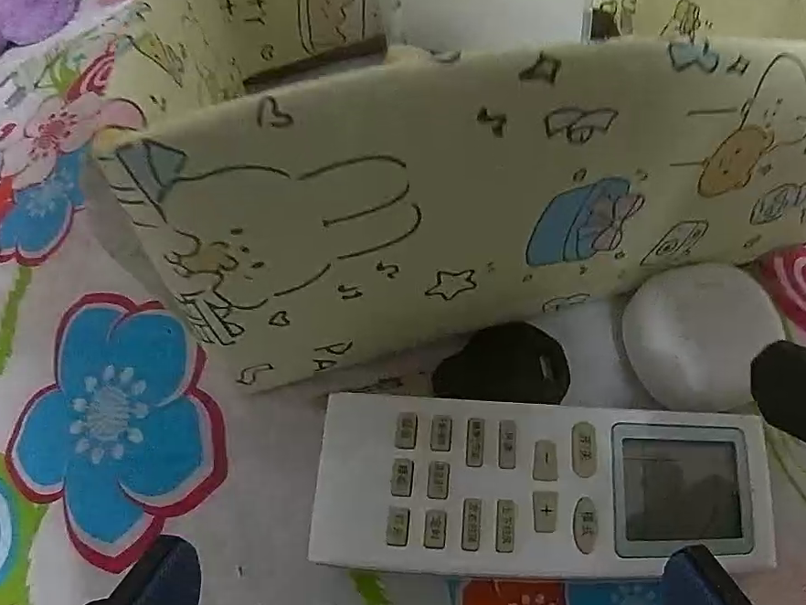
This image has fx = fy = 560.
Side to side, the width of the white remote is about 42 millimetres.
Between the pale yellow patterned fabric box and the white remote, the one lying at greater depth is the white remote.
